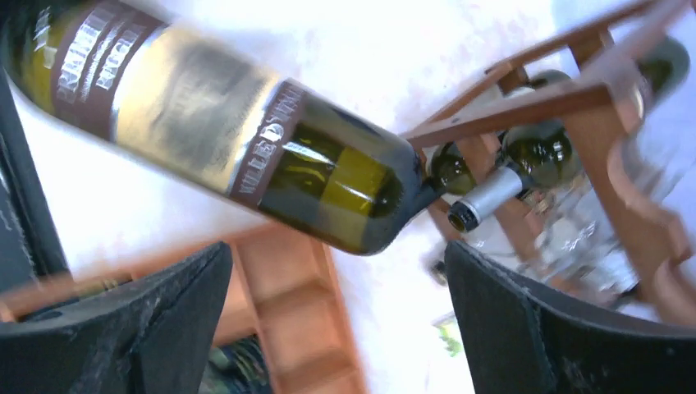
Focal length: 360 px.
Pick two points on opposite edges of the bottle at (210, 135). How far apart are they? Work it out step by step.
Actual size ≈ 6.2 cm
Endpoints: (189, 179), (246, 60)
Size in pixels = √((246 - 189)² + (179 - 60)²) = 132 px
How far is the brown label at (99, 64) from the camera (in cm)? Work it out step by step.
Actual size ≈ 3.0 cm
Endpoints: (59, 45), (122, 75)
Size in pixels = √((122 - 59)² + (75 - 45)²) = 70 px
Distance = focal length × actual size / size in pixels = 360 × 3.0 / 70 = 15.4 cm
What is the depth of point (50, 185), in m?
0.314
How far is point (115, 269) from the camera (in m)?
0.323
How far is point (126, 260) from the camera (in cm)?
33.5
